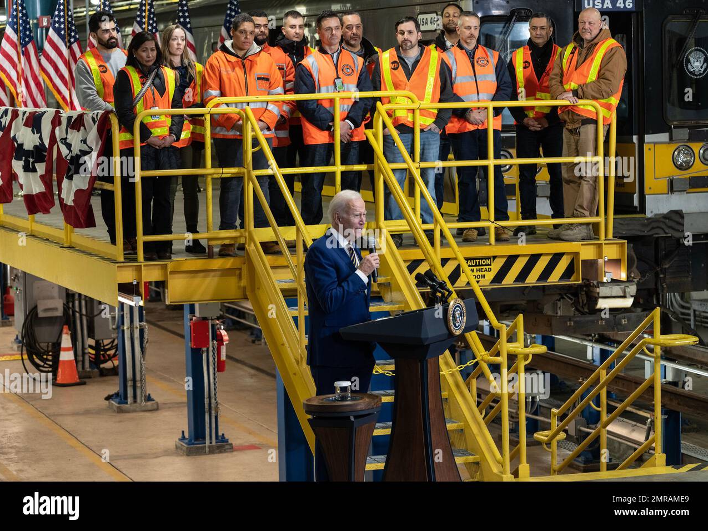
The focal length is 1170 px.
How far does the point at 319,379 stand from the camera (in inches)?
286

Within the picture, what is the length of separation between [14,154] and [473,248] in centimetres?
490

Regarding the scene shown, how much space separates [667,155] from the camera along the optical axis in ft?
41.5

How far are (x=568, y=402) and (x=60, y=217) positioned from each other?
615cm

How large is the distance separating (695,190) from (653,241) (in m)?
0.93

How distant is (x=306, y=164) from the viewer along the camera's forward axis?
993cm

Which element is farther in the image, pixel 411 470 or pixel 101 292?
pixel 101 292

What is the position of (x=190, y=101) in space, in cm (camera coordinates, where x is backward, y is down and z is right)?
(-960, -135, -134)

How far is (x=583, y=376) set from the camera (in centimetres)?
1361

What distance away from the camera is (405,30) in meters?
9.90

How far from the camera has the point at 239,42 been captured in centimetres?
938

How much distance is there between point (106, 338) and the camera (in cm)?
1888

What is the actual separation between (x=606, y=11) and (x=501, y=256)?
424cm

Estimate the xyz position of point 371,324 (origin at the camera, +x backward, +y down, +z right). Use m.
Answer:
(-6.84, 0.35, 0.10)

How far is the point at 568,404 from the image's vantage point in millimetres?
9622

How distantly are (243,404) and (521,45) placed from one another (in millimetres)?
7726

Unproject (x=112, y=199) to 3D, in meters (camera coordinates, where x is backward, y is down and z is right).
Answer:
(-9.33, -0.53, -1.93)

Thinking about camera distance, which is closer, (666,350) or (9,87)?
(666,350)

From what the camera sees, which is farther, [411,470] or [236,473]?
[236,473]

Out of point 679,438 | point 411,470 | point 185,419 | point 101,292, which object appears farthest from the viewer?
point 185,419

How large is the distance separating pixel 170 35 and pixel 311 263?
3152 millimetres

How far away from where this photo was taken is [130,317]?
16.8 meters

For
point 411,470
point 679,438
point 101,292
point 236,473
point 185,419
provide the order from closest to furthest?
point 411,470 < point 101,292 < point 679,438 < point 236,473 < point 185,419
